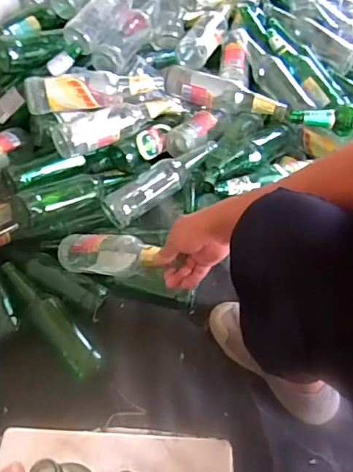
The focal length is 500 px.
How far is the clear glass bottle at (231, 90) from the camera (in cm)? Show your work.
Opposite edges: (164, 78), (288, 112)
True size: about 27.9 cm
Size in pixels = sqrt((288 - 164)^2 + (112 - 78)^2) = 129 px
Distance = focal length * true size / size in pixels = 500 * 27.9 / 129 = 108.1 cm
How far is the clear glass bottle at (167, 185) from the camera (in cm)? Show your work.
Opposite edges: (107, 217), (217, 144)
True size: about 26.6 cm
Size in pixels = sqrt((217 - 107)^2 + (217 - 144)^2) = 132 px
Distance = focal length * true size / size in pixels = 500 * 26.6 / 132 = 100.8 cm
